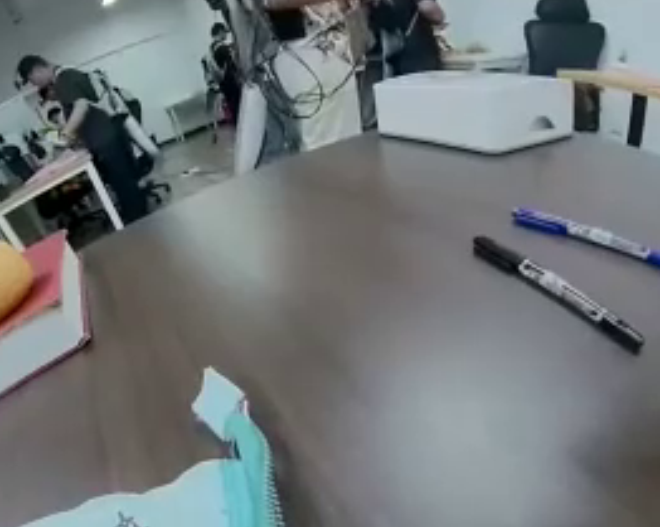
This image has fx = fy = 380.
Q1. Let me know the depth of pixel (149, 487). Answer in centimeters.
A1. 15.0

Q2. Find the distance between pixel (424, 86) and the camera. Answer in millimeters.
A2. 581

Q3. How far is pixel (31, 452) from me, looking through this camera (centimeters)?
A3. 18.1

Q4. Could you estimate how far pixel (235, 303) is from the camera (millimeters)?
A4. 290

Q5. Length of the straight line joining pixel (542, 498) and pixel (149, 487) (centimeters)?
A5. 18.3

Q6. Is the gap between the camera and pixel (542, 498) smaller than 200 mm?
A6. yes

